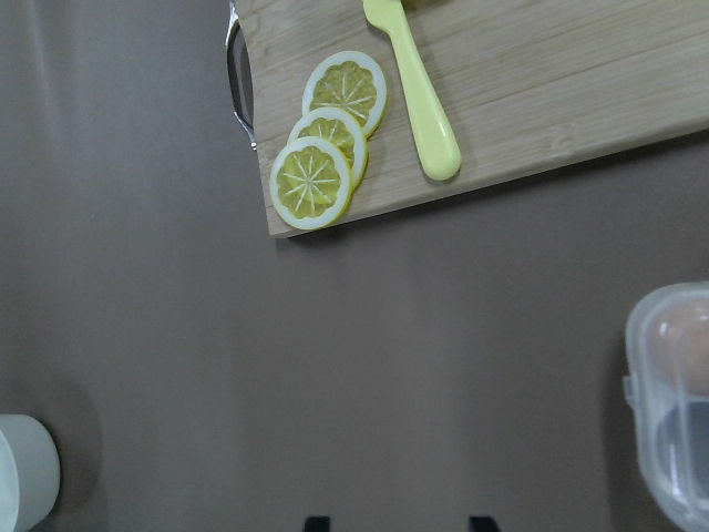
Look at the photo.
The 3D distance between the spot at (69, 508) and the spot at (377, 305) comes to 35 cm.
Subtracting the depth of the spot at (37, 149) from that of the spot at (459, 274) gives -18 cm.
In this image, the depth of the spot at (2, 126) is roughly 50 cm.
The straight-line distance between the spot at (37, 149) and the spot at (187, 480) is 33 cm.
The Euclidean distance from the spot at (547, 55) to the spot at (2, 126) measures 51 cm.
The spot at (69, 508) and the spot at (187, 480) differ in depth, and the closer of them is the spot at (187, 480).
